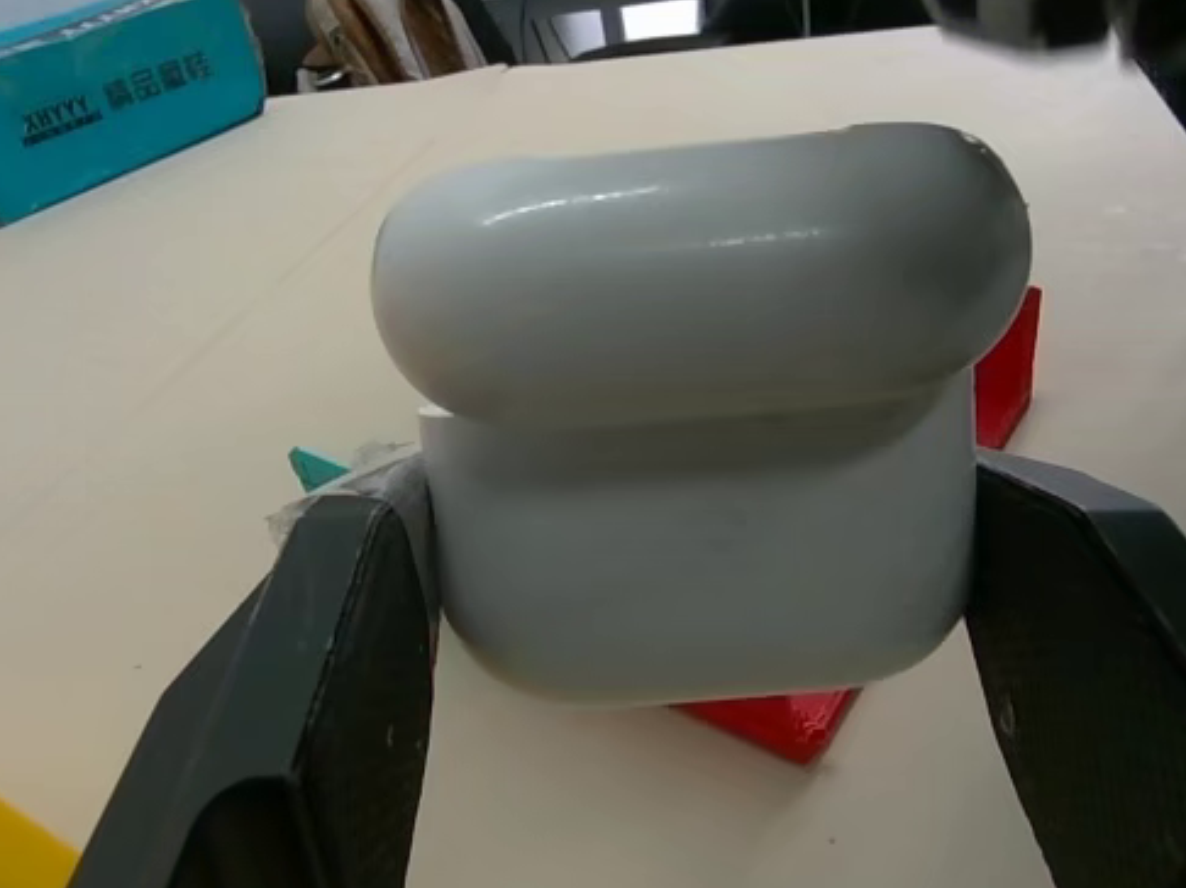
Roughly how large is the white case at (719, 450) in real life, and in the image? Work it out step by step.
Actual span ≈ 4.9 cm
Edge pixels: (689, 147), (745, 696)
Span in pixels = √((745 - 689)² + (696 - 147)²) = 552 px
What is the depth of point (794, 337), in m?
0.073
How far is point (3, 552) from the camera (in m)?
0.296
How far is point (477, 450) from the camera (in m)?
0.085
